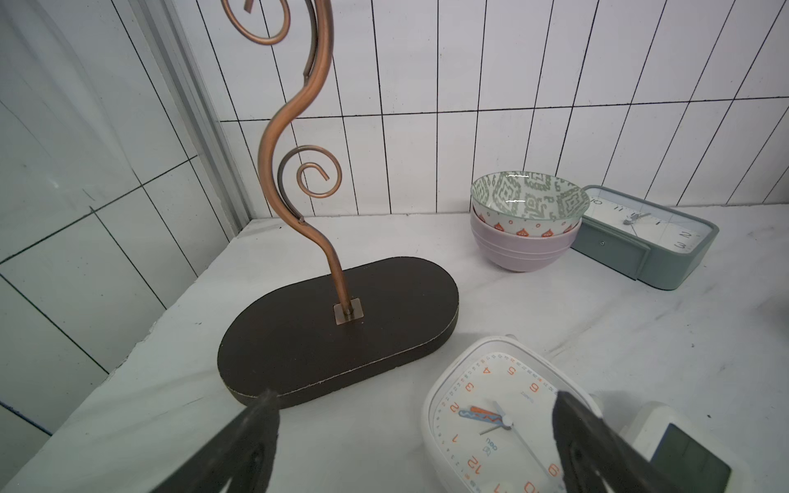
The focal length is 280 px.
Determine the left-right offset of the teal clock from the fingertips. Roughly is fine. The arm's lateral step to align the jaws with the teal clock is 24 centimeters to the right.
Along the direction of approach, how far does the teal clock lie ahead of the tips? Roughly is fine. The approach depth from the fingertips to the teal clock is about 19 centimeters.
